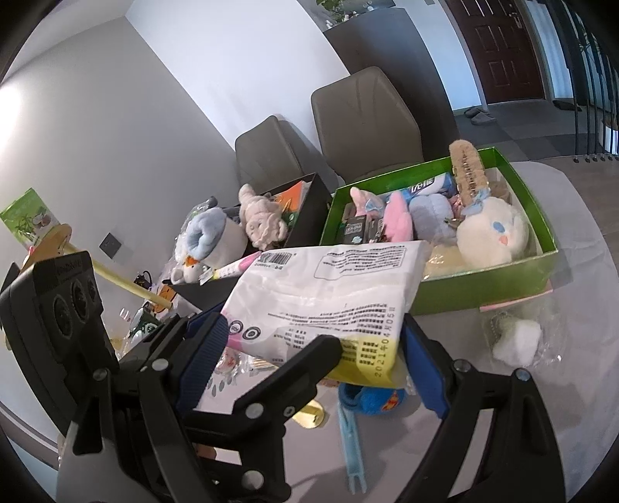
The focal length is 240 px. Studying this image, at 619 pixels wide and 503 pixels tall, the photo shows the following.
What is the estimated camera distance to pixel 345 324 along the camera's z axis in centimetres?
11.4

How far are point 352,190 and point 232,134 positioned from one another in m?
1.258

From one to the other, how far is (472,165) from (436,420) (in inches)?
11.22

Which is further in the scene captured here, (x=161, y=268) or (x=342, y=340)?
(x=161, y=268)

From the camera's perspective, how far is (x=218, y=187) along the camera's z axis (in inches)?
50.07

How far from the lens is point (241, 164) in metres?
1.315

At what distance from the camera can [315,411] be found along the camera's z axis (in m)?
0.226

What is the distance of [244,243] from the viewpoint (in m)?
0.347

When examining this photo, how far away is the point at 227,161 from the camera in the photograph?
4.382ft

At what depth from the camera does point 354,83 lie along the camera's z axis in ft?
2.816

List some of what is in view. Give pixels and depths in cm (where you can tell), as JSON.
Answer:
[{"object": "green box", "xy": [484, 286], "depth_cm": 17.6}, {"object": "pack", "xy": [329, 294], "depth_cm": 13.7}, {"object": "bench", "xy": [604, 294]}, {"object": "pink plush", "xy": [400, 221], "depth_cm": 22.9}, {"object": "light blue clip", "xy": [350, 445], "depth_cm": 18.0}]

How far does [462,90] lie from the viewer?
1633 mm

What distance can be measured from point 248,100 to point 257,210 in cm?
113.5

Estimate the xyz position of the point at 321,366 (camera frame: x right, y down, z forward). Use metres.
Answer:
(0.005, 0.050, 0.093)

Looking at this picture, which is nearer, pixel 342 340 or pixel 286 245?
pixel 342 340

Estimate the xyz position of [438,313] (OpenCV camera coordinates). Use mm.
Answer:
(144, 70, 231)

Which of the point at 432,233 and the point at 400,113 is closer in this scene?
the point at 432,233

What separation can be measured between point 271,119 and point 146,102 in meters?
0.743
